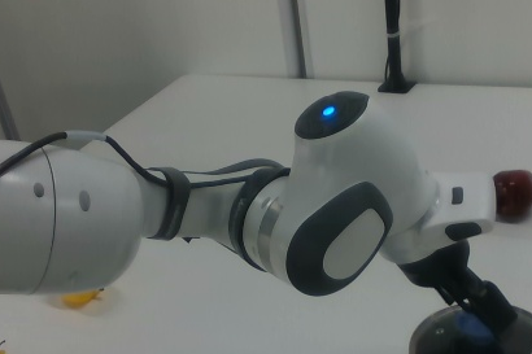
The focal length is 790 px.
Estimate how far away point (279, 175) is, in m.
0.742
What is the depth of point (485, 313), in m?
0.798
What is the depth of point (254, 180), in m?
0.744
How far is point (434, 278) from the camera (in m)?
0.797
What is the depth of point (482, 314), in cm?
83.0
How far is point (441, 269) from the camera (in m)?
0.788
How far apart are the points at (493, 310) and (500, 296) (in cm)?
1.6
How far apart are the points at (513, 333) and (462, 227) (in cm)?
18.0
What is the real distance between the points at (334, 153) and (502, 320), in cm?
28.2
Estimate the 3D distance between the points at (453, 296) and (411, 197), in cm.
15.7
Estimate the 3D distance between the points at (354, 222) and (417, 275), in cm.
15.5
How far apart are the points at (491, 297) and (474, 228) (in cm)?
9.3
